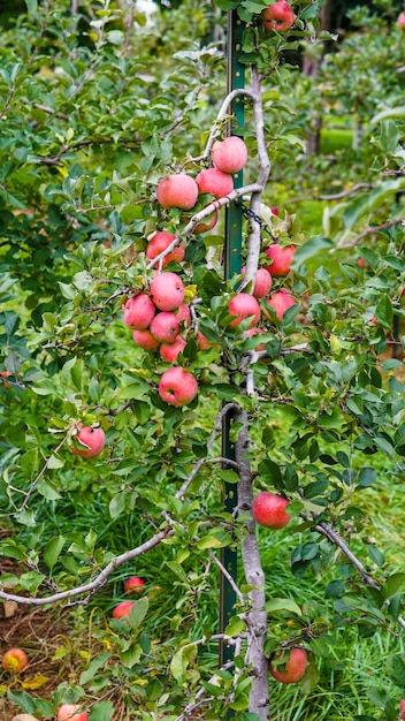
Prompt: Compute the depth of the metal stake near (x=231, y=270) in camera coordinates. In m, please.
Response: 2.443 meters

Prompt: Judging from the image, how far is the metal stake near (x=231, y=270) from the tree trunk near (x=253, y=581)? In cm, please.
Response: 62.9 centimeters

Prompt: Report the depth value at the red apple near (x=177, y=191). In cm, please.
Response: 218.2 centimeters

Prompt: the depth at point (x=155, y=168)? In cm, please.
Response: 225.0 centimeters

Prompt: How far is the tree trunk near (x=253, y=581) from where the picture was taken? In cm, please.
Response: 238.7 centimeters

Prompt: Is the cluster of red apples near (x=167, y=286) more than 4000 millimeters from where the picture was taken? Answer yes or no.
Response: no

